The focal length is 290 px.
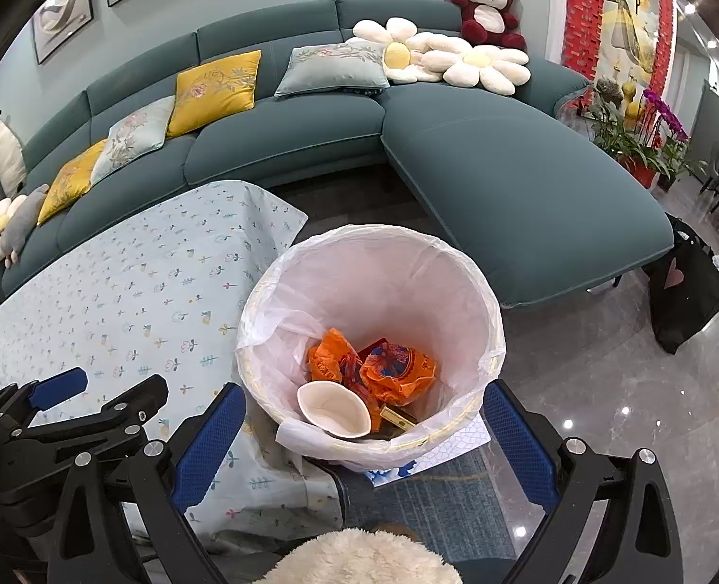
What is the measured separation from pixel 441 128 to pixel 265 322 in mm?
680

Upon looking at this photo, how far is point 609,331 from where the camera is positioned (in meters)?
0.709

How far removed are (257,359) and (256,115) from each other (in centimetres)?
95.1

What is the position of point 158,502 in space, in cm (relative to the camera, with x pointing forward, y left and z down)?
(4.3, 4.7, 4.8)

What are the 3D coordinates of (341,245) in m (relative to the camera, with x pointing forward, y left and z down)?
(0.337, 0.020, -0.054)

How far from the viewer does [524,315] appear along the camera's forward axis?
30.40 inches

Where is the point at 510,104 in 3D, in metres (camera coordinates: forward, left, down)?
(0.836, -0.556, -0.713)

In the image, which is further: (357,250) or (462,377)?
(357,250)

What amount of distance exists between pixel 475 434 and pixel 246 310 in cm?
39.4

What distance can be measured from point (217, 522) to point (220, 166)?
3.062 ft

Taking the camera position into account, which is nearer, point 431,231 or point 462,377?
point 462,377

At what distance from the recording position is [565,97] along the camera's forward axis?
0.824 m

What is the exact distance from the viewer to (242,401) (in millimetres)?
105

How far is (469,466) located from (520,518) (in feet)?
0.645

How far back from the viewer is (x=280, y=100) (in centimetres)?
91.4

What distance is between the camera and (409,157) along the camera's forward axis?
2.314 ft

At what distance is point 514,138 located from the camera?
0.624 metres

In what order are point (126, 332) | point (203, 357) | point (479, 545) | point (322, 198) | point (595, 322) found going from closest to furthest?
1. point (203, 357)
2. point (126, 332)
3. point (479, 545)
4. point (595, 322)
5. point (322, 198)

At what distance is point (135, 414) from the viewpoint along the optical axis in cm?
9.3

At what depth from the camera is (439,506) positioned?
49.3cm

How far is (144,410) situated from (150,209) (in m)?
0.569

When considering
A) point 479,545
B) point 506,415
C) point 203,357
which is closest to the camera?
point 506,415

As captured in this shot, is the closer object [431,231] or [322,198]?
[431,231]
